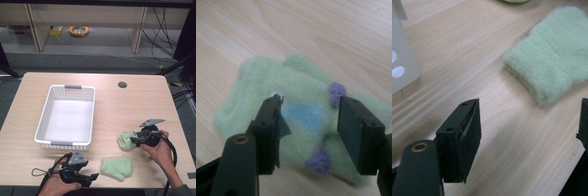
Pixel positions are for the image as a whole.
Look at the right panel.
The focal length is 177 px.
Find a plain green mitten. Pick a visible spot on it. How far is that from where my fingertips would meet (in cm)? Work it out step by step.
Where the fingertips would meet: pixel (533, 108), depth ~ 11.2 cm
Plain green mitten: pixel (558, 52), depth ~ 15.9 cm
Forward = object depth - fingertip depth = 15.9 - 11.2 = 4.7 cm
Right of the fingertips ~ 2.7 cm
Down from the fingertips ~ -4.7 cm
Distance = sqrt(forward**2 + right**2 + down**2) = sqrt(4.7**2 + 2.7**2 + (-4.7)**2) = 7.2 cm
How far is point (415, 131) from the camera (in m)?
0.121
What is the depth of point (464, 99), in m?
0.140
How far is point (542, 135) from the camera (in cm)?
13.9
